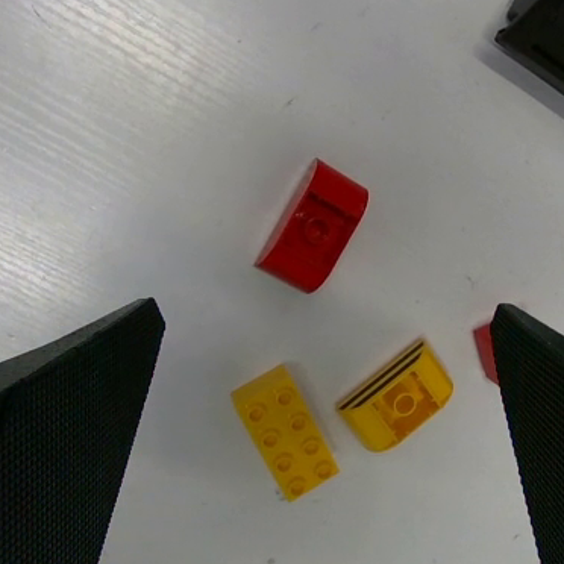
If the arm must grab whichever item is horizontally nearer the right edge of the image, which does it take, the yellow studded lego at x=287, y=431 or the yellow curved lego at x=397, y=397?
the yellow curved lego
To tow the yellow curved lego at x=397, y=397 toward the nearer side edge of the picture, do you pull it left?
no
